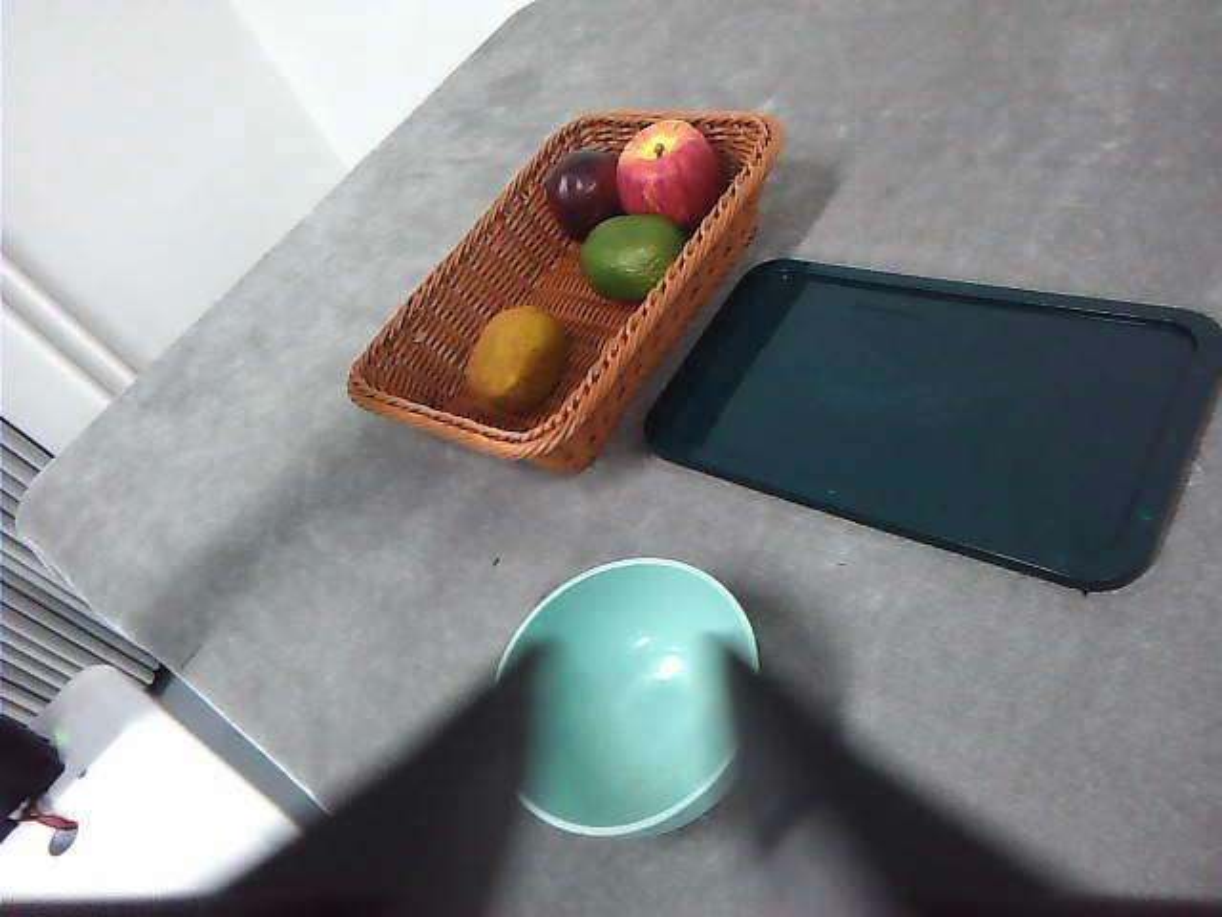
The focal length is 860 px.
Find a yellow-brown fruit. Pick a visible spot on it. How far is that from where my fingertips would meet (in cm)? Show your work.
Where the fingertips would meet: at (633, 662), depth ~ 12.3 cm
Yellow-brown fruit: at (518, 356), depth ~ 53.1 cm
Ahead = object depth - fingertip depth = 53.1 - 12.3 = 40.8 cm
Right of the fingertips ~ -6.8 cm
Down from the fingertips ~ -9.1 cm
Total distance = sqrt(ahead**2 + right**2 + down**2) = sqrt(40.8**2 + (-6.8)**2 + (-9.1)**2) = 42.4 cm
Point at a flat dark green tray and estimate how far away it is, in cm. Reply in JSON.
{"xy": [936, 409], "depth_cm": 44.7}
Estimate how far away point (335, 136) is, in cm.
147.9
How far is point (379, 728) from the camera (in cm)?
45.5
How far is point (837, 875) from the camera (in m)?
0.07
